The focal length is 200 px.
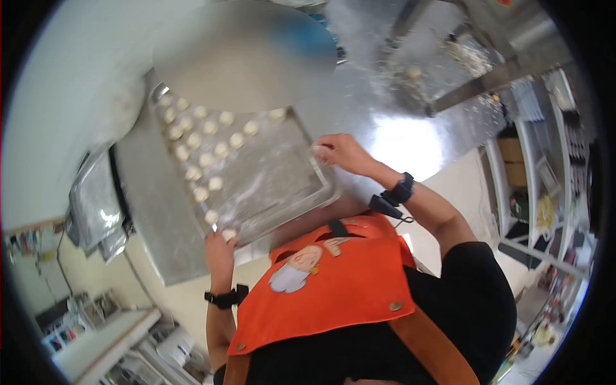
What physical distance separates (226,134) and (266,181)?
0.168 metres

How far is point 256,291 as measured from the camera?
0.306 m

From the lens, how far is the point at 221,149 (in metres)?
0.484

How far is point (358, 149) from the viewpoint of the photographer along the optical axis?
34.5 cm

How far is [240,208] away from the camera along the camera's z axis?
50.7cm

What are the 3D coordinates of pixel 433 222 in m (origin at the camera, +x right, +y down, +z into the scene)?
(0.251, 0.065, 0.312)

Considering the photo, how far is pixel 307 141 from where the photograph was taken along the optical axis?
49.4 centimetres

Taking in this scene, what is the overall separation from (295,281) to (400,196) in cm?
23.7

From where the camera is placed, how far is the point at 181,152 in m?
0.495

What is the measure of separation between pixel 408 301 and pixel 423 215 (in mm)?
217

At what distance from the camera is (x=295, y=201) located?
1.661 ft

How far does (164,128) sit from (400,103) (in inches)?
27.81

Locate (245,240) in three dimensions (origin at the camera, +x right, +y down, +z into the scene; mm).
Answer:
(-154, 143, 515)

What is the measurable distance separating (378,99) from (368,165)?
0.269m

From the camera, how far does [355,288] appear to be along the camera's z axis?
203mm

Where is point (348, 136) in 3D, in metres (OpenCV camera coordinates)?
(0.089, -0.098, 0.357)

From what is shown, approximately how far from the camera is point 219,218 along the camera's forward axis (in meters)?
0.506
